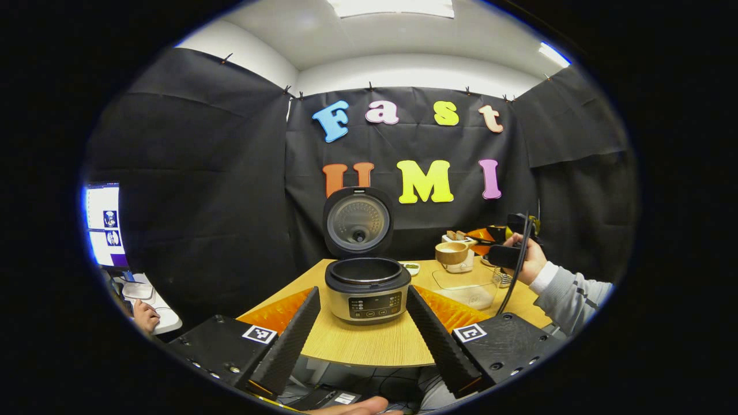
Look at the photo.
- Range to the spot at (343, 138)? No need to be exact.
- It's about 1.12 meters away.
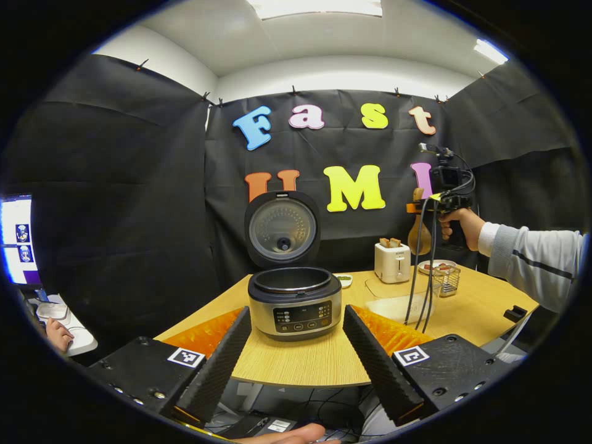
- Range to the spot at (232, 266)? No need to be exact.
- It's about 1.16 meters away.
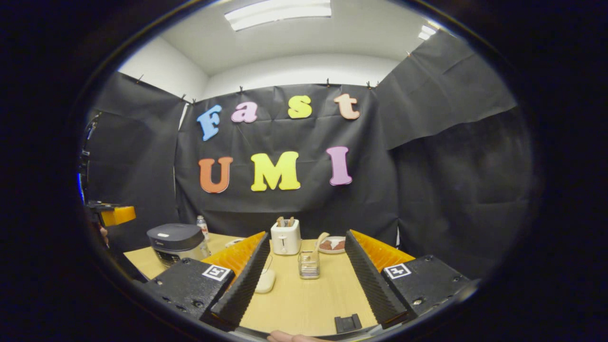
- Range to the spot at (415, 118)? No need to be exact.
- It's about 0.69 meters away.
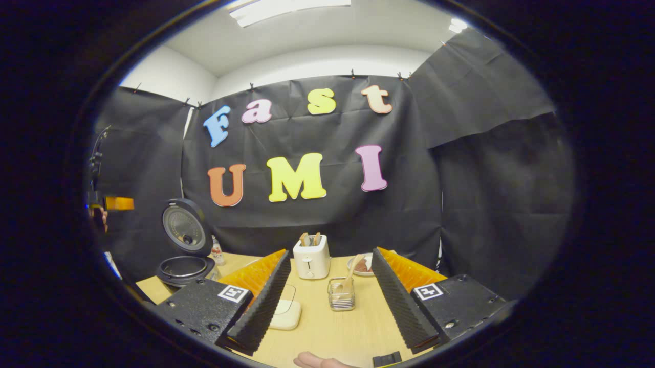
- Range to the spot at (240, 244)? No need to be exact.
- It's about 0.92 meters away.
